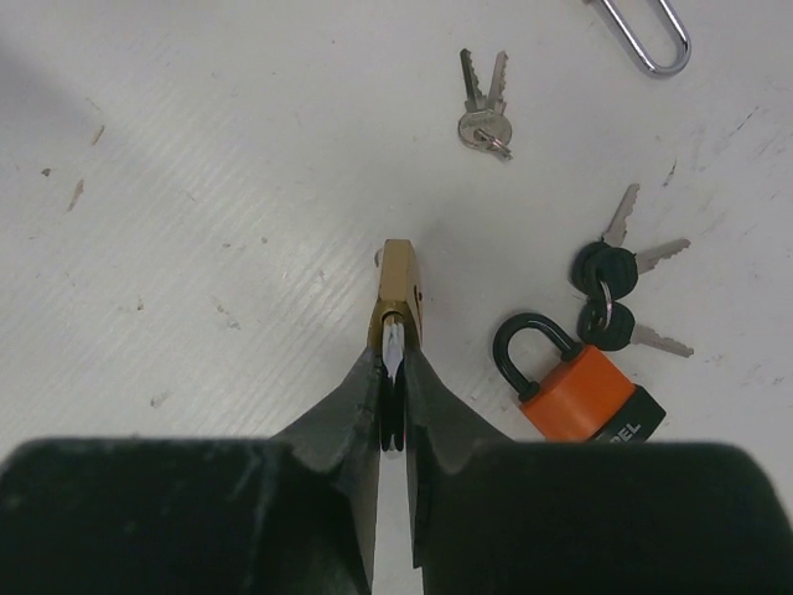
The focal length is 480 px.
> what sideways move puts the gripper in line with the padlock? Reply in plain English.
Maybe 8cm to the right.
> what sideways move puts the gripper in line with the key at (623, 331)? Reply in plain English.
Maybe 10cm to the right.
> How far to go forward till I'm level with the key at (623, 331)? Reply in plain English.
About 4cm, forward only.
> Distance from the jaw tips to the padlock along the approach axis? Reply in plain English.
Close to 1cm.
